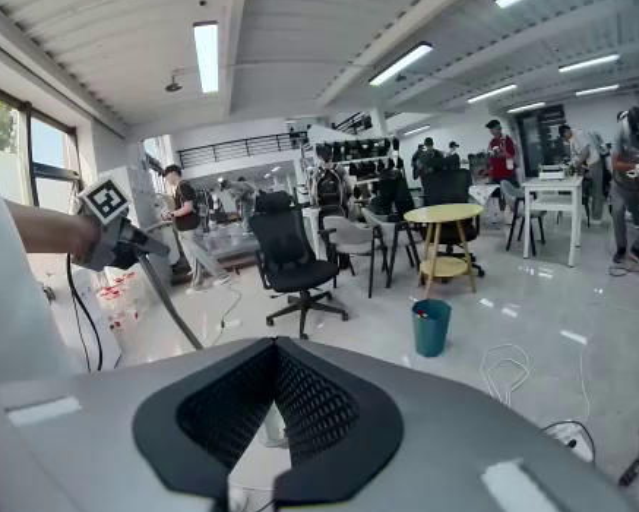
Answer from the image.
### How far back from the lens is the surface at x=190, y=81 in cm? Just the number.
210

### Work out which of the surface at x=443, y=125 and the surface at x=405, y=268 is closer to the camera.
surface at x=405, y=268

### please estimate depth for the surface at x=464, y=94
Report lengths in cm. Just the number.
442

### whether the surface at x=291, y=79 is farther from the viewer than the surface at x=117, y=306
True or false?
true

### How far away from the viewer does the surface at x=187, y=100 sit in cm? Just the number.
256

